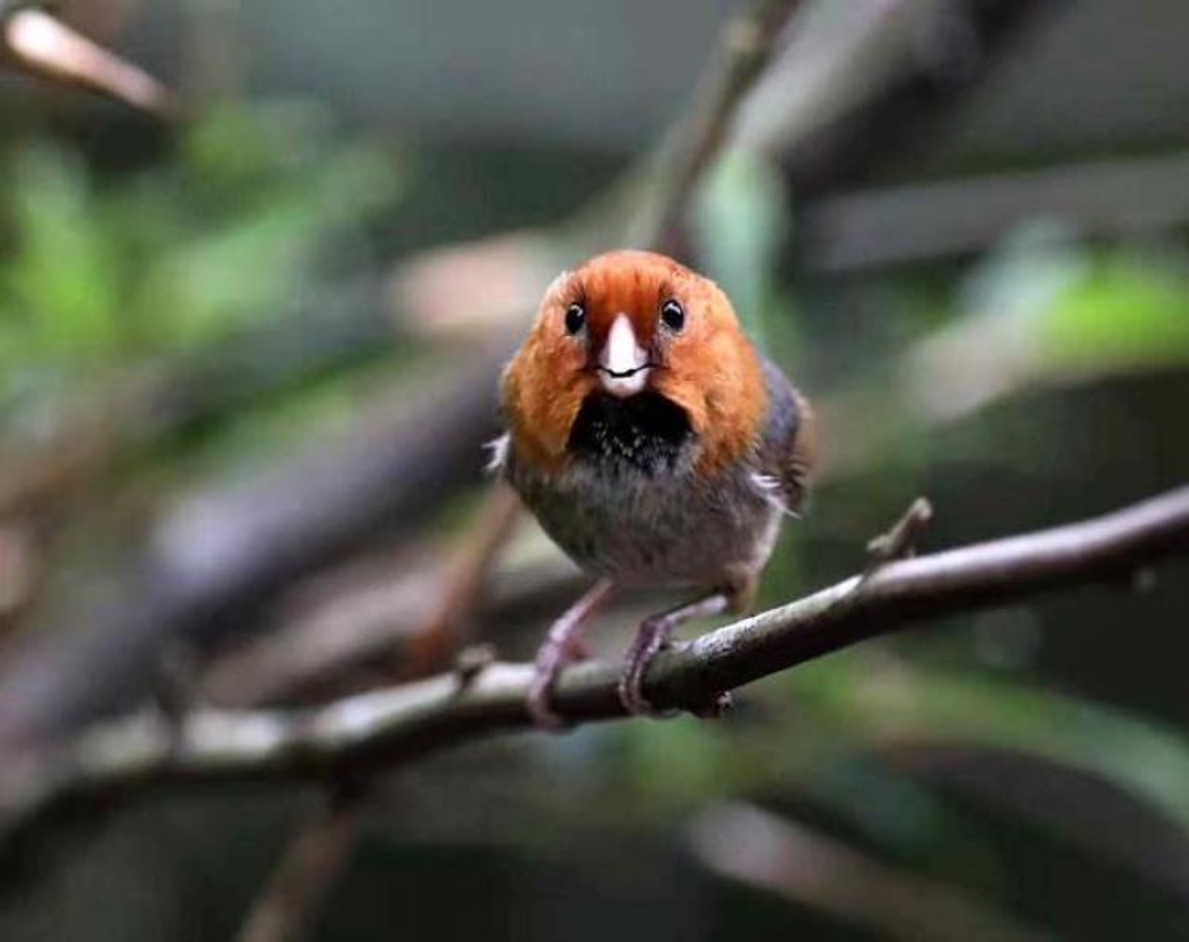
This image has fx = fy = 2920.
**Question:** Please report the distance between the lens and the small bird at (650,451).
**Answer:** 475 mm.

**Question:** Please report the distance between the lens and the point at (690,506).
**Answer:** 493 mm.

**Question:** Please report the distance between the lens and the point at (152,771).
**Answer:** 652 mm.

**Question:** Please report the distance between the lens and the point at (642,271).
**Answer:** 427 mm.

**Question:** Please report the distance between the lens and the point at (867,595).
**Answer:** 399 mm.

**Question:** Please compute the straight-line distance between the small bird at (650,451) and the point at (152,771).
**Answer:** 219 mm.

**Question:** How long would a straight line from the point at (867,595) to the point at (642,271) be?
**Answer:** 62 mm.

